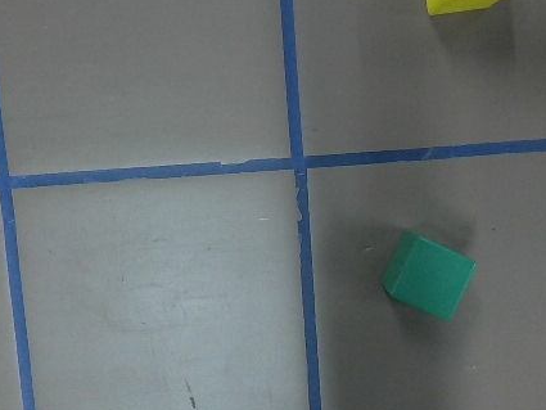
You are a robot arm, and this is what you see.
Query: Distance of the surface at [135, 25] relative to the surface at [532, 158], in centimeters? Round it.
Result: 32
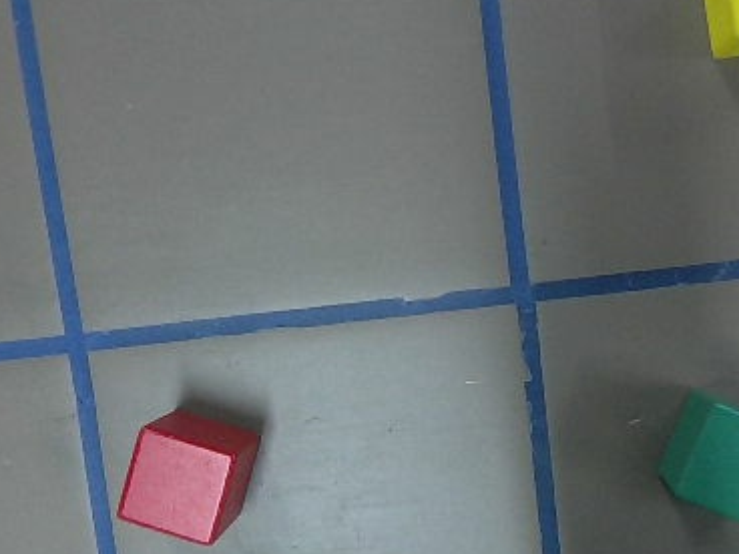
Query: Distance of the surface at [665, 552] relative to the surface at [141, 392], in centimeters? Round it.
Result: 29
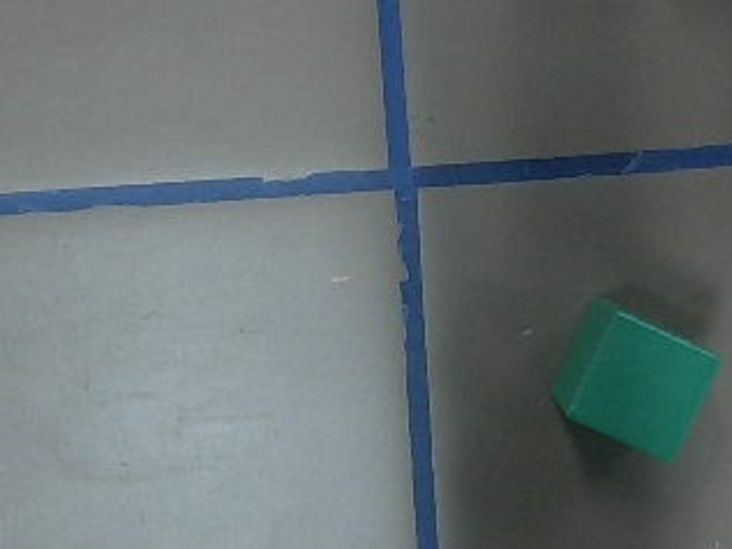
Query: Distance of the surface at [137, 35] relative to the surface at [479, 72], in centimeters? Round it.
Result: 15
